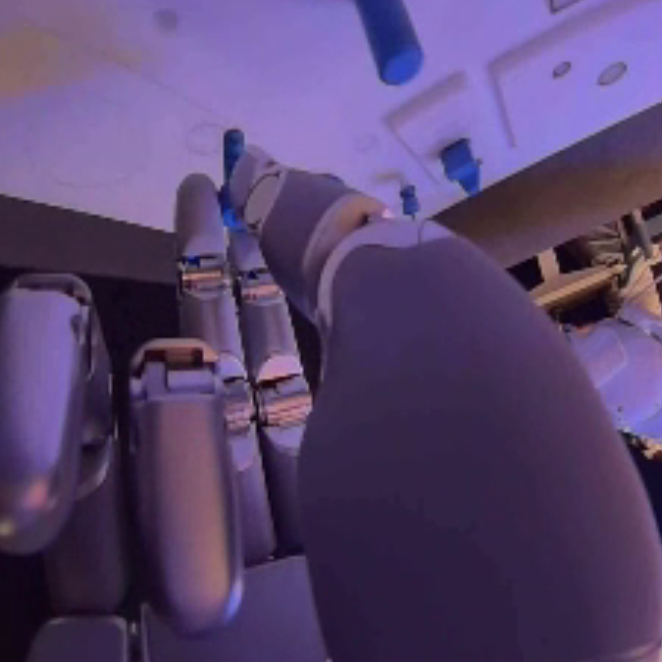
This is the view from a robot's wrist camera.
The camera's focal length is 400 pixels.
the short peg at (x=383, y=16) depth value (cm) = 11.4
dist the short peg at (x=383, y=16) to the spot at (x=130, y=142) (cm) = 13.8
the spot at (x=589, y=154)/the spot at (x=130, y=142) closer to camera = spot at (x=130, y=142)
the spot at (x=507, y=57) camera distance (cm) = 19.0
